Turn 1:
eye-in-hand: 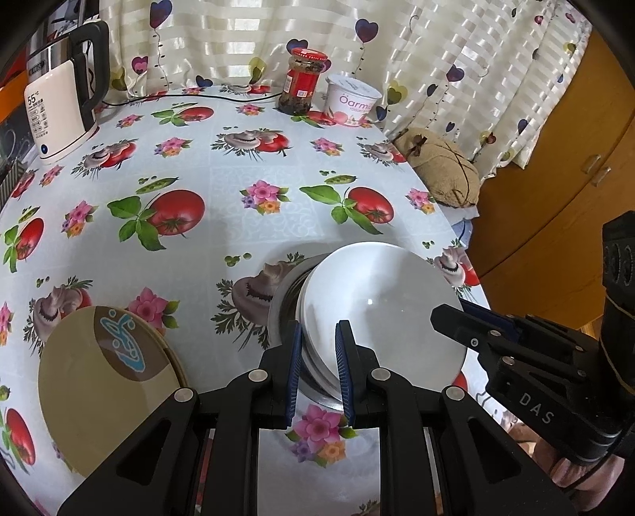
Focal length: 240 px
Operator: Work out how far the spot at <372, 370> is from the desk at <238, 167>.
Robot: Roughly 29.0 cm.
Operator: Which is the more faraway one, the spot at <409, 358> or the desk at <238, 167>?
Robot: The desk at <238, 167> is further.
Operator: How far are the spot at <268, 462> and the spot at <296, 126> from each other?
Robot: approx 46.1 cm
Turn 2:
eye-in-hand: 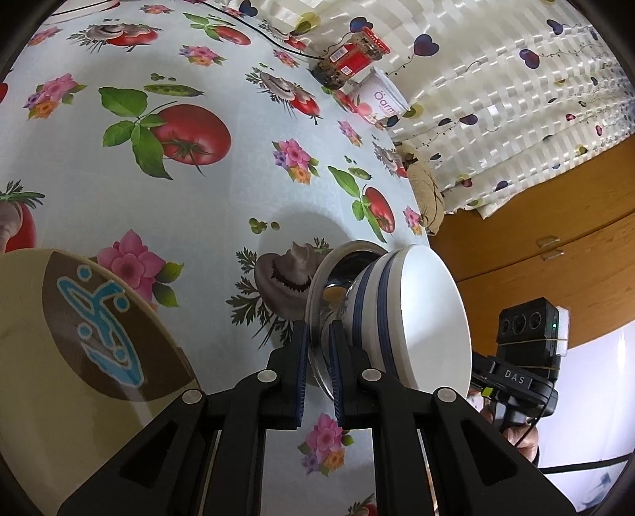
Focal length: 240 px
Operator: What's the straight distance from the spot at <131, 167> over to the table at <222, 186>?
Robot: roughly 6.6 cm
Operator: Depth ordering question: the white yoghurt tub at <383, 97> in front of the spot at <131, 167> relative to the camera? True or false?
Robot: false
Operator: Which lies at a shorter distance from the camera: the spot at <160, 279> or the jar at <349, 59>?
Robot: The nearer one is the spot at <160, 279>.
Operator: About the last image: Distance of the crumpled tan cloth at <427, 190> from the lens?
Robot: Its depth is about 62.2 cm.
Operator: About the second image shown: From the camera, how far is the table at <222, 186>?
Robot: Roughly 15.5 cm from the viewpoint.
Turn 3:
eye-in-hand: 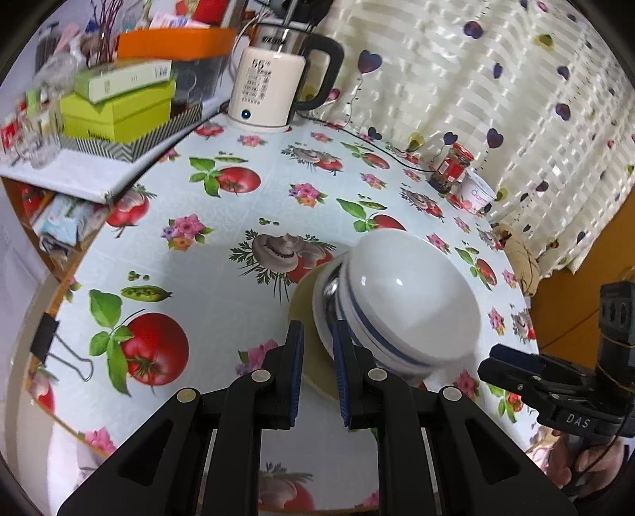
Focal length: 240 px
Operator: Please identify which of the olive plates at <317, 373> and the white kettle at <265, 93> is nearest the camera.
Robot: The olive plates is closer.
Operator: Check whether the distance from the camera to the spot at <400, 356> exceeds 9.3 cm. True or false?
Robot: true
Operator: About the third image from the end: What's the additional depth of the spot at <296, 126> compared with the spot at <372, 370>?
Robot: Roughly 30.0 cm.
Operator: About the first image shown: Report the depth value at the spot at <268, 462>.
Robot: Roughly 14.0 cm from the viewpoint.
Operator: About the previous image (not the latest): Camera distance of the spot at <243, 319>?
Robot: Somewhere near 14.0 cm.
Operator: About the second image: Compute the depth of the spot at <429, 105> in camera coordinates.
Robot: Maybe 50.2 cm.
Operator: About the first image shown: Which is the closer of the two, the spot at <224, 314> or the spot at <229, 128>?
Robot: The spot at <224, 314> is closer.
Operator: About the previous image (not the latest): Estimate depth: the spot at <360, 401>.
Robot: Depth: 6.9 cm.
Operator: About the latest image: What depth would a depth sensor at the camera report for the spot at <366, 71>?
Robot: It's about 42.9 cm away.
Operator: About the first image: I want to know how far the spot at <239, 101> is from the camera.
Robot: It's 38.7 cm away.
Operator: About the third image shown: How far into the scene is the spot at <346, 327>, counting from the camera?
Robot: I'd say 11.0 cm.
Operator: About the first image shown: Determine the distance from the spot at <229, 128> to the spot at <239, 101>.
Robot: Estimated: 11.7 cm.
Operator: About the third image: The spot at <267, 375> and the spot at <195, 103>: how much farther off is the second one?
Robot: Estimated 31.1 cm.
